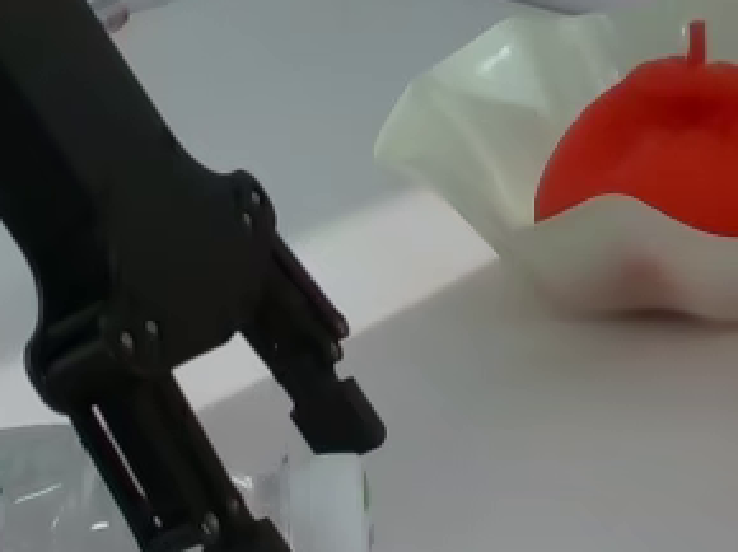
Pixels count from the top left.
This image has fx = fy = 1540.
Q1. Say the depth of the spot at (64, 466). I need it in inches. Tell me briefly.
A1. From the lens, the spot at (64, 466) is about 14.1 inches away.

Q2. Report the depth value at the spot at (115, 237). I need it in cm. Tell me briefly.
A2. The camera sees the spot at (115, 237) at a depth of 29.7 centimetres.

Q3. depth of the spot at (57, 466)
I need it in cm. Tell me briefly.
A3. The spot at (57, 466) appears at a camera distance of 35.9 centimetres.

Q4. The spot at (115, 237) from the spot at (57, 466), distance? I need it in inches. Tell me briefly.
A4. The real-world distance between the spot at (115, 237) and the spot at (57, 466) is approximately 3.3 inches.

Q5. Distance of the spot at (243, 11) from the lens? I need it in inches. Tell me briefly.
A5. The camera sees the spot at (243, 11) at a depth of 36.0 inches.

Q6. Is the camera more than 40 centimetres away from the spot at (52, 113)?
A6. No

